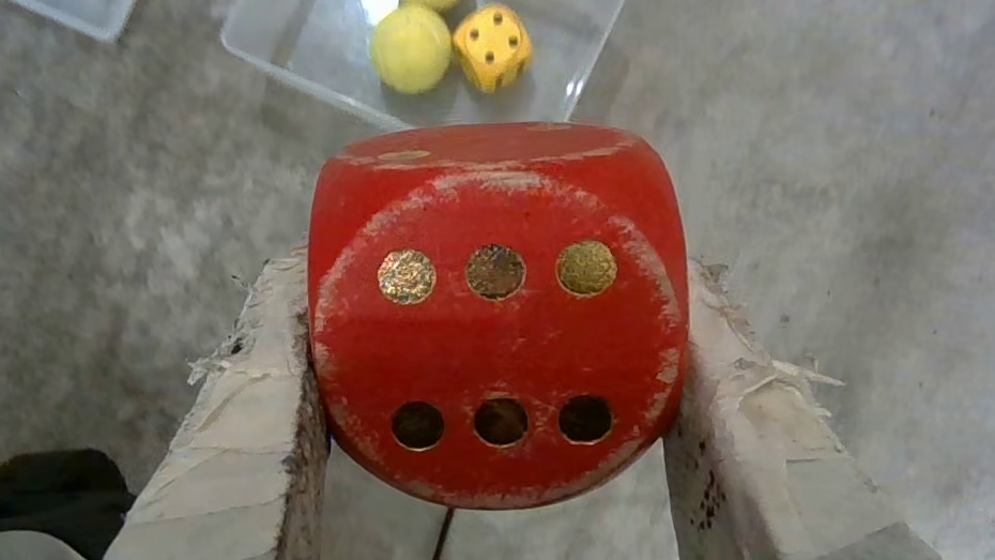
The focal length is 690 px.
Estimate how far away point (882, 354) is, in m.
0.564
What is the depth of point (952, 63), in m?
0.566
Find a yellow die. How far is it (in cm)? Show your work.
Pixel: (491, 40)
Opposite edges: (475, 12), (511, 83)
Size in pixels = √((511 − 475)² + (83 − 12)²) = 80 px
Actual size ≈ 6.0 cm
Depth = focal length × actual size / size in pixels = 690 × 6.0 / 80 = 51.8 cm
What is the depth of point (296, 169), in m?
0.596
